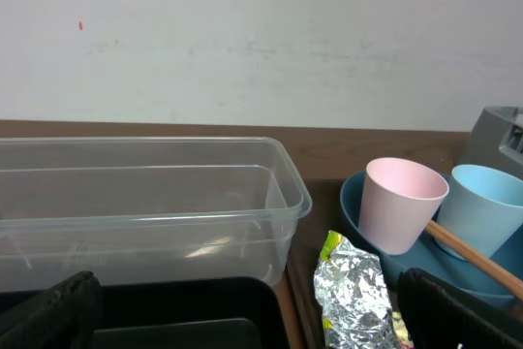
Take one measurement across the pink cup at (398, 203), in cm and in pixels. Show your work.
Physical size ≈ 6.6 cm
Edge pixels: (365, 182), (426, 222)
Size in pixels = √((426 − 365)² + (222 − 182)²) = 73 px
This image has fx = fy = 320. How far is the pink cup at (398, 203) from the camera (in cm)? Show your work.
Depth = focal length × physical size / size in pixels = 320 × 6.6 / 73 = 28.9 cm
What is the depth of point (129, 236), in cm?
22.8
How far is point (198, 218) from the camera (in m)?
0.23
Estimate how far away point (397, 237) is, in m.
0.31
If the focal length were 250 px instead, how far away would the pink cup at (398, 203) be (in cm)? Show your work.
Depth = focal length × physical size / size in pixels = 250 × 6.6 / 73 = 22.6 cm
